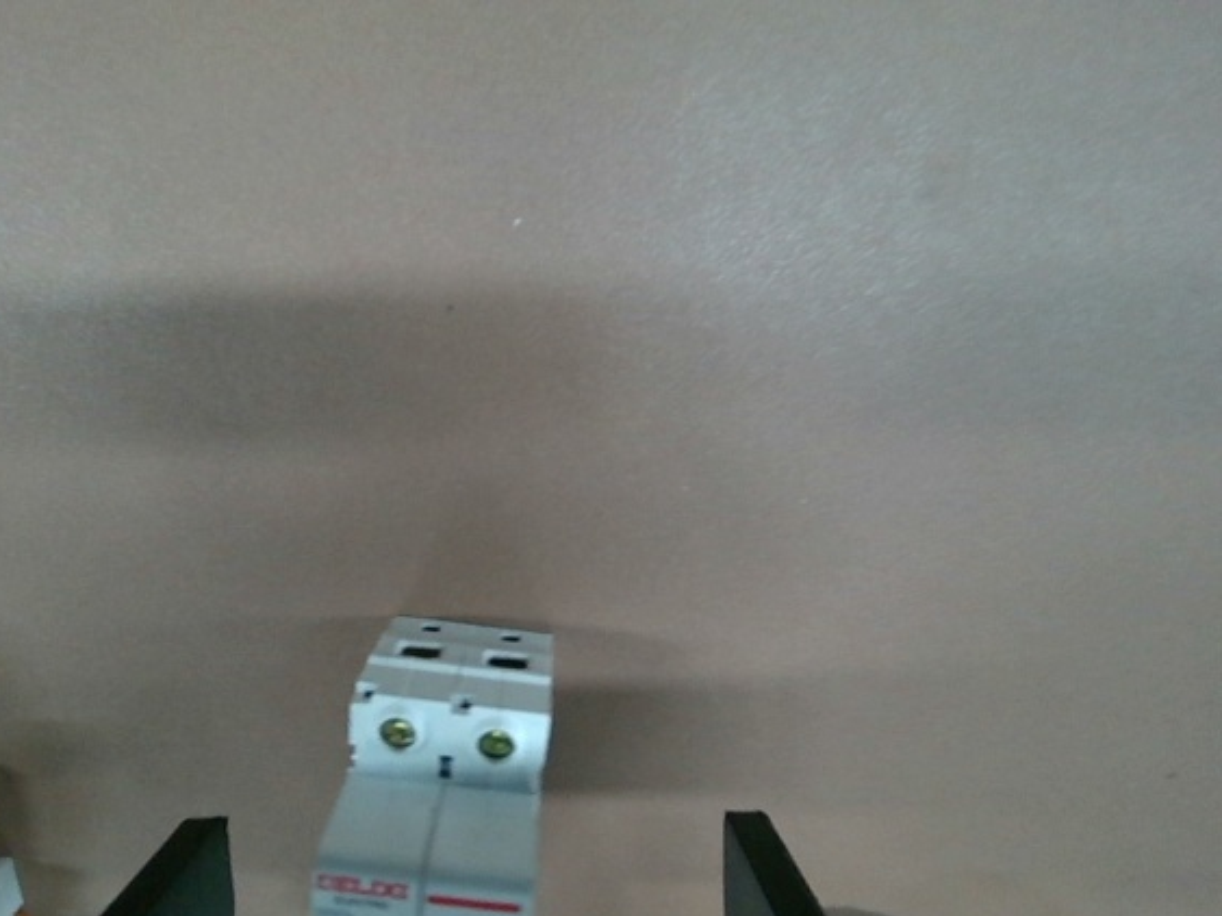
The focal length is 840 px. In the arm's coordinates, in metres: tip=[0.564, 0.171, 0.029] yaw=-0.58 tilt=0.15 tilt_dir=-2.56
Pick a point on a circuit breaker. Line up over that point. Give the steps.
Circuit breaker: at (437, 847)
Where the gripper would land: (477, 830)
Offset right in the picture ≈ -0.005 m
Offset up in the picture ≈ 0.008 m (measured in the arm's xy plane; from this camera angle, the point appears below the landing spot)
Picture right, in the arm's axes = (cos(yaw), sin(yaw)) = (cos(-0.58), sin(-0.58)) = (0.836, -0.548)
Picture up, in the arm's axes = (-sin(yaw), cos(yaw)) = (0.548, 0.836)
Move = offset right × picture right + offset up × picture up = -0.005 × (0.836, -0.548) + 0.008 × (0.548, 0.836) = (0.000, 0.009) m
Goal = tip + move = (0.564, 0.171) + (0.000, 0.009) = (0.564, 0.180) m
Distance to move = √(0.000² + 0.009²) = 0.009 m
Already lined up (within 0.02 m)? 0.009 < 0.02, so yes
